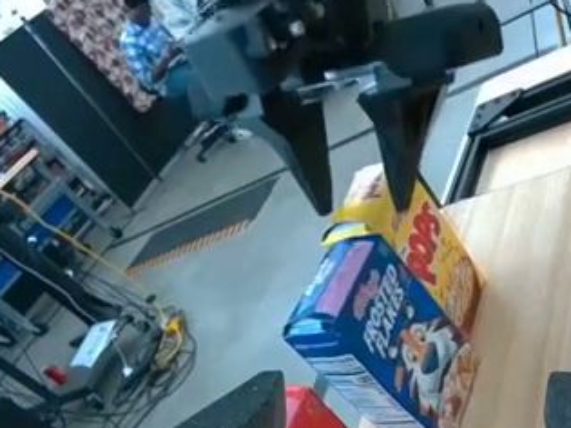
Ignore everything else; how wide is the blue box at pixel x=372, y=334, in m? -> 0.080
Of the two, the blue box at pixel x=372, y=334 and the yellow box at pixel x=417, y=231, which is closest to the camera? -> blue box
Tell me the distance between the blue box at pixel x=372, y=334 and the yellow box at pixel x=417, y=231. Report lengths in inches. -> 3.8
